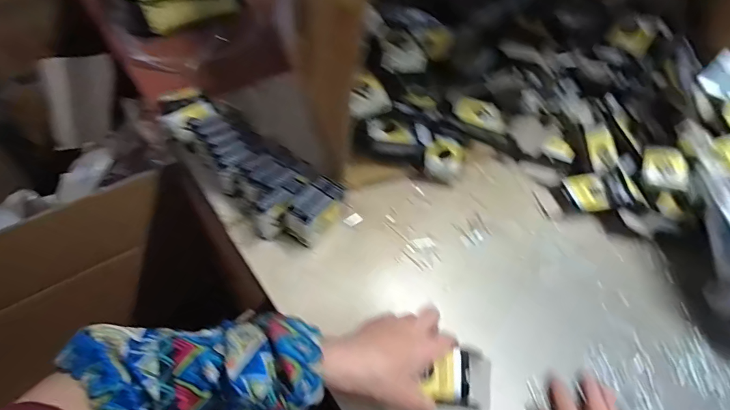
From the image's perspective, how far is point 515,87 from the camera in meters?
0.591

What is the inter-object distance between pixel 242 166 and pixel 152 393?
0.311 m

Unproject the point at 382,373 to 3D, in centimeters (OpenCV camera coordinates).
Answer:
(1.4, 14.6, 34.8)

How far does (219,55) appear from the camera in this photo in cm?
79.5

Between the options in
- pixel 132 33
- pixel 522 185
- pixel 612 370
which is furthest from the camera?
pixel 132 33

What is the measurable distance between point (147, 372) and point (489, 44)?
1.825 feet

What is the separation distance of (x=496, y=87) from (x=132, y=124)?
0.790 m

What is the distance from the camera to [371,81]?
0.491 m

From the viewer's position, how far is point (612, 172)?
59.6cm

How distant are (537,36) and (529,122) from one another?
0.120m

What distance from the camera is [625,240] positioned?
56.9 cm

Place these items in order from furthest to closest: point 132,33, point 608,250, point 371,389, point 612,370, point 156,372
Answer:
point 132,33, point 608,250, point 612,370, point 371,389, point 156,372

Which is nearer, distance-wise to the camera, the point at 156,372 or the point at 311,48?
the point at 156,372

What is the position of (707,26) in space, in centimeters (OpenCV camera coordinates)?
(51.0, -26.7, 64.6)

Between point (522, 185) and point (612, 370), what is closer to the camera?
point (612, 370)

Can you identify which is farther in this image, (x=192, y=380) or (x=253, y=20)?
(x=253, y=20)

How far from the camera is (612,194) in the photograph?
0.584 metres

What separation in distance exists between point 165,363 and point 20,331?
22.69 inches

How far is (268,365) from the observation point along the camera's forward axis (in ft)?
1.012

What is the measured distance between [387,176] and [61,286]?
60.9cm

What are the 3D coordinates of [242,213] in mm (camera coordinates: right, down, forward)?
(-171, 12, 548)

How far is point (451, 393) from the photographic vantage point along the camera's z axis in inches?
15.85

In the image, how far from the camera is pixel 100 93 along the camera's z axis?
3.586 ft
